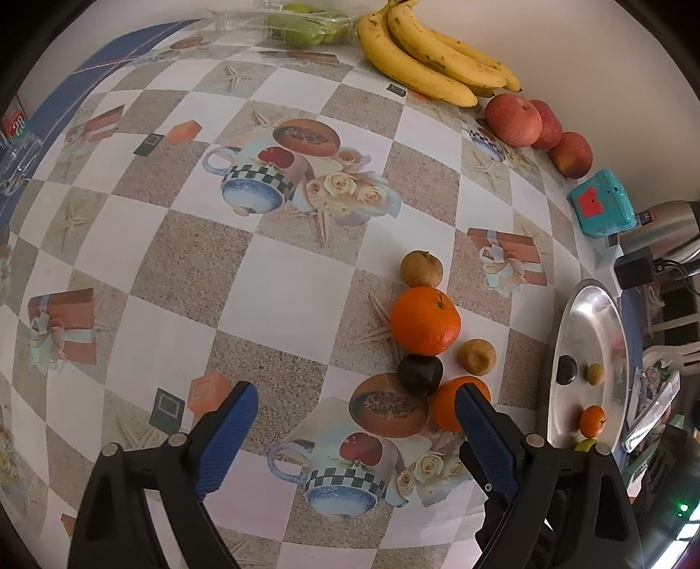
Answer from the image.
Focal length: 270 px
1. How far back from the lens is the spot at (298, 472)? Tell me briefly.
Maybe 13.2 cm.
2. Tell me the distance between the camera and the spot at (138, 229). Tell me briefly.
I'd say 13.1 cm.
3. What is the depth value of the spot at (551, 338)? Tell me briefly.
Approximately 19.4 cm.
4. Find the distance between the spot at (181, 243) and the camera. Tell me briefly.
Around 13.9 cm.
5. Estimate depth: the spot at (210, 135). Tell me briefly.
15.4 cm.
6. So how far away from us is the spot at (443, 174) in this picture? Tell me briefly.
Close to 20.1 cm.
